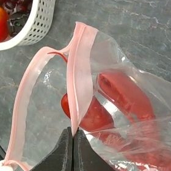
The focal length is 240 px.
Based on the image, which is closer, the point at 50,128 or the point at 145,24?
the point at 145,24

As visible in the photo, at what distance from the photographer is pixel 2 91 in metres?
0.502

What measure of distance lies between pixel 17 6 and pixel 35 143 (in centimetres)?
25.9

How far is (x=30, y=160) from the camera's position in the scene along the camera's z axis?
0.461m

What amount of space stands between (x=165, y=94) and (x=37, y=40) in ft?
0.811

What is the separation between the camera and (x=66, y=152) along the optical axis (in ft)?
0.334

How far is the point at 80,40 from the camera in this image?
0.573 feet

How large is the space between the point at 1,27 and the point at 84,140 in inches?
15.26

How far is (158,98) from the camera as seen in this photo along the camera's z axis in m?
0.362

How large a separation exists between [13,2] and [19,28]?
63 millimetres

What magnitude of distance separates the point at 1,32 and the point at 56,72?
0.128 metres

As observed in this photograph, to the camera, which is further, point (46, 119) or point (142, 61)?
point (46, 119)

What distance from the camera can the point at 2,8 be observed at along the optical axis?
1.495 ft

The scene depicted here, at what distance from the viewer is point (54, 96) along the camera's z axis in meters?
0.452

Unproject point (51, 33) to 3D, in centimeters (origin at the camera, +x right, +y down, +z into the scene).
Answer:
(-6.5, -9.8, 45.8)

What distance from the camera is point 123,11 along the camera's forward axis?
15.86 inches

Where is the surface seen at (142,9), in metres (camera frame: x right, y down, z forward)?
(0.090, -0.120, 0.390)

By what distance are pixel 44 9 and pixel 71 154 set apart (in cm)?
34.7

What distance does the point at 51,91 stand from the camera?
0.454m

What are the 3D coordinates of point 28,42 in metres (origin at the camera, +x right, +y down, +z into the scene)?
(-0.103, -0.078, 0.436)
